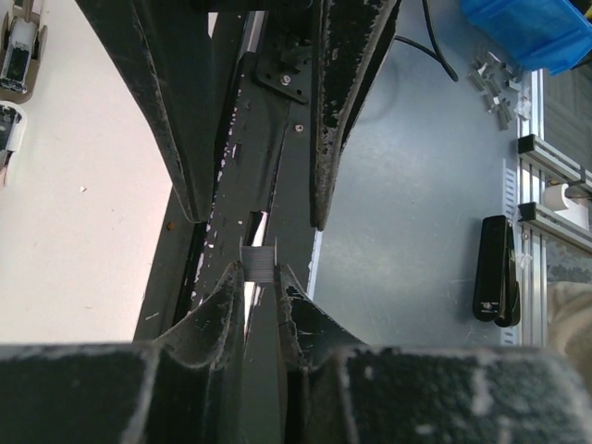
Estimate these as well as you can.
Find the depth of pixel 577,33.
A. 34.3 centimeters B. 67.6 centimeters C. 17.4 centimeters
B. 67.6 centimeters

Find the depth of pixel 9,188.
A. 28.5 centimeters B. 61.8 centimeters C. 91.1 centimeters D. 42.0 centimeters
A. 28.5 centimeters

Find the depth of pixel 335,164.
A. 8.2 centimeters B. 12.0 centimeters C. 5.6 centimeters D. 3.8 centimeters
B. 12.0 centimeters

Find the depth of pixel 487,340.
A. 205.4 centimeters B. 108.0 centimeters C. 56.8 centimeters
C. 56.8 centimeters

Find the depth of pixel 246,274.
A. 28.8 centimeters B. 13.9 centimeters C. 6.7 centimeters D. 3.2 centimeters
B. 13.9 centimeters

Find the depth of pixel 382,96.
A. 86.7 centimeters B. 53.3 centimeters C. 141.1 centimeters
B. 53.3 centimeters

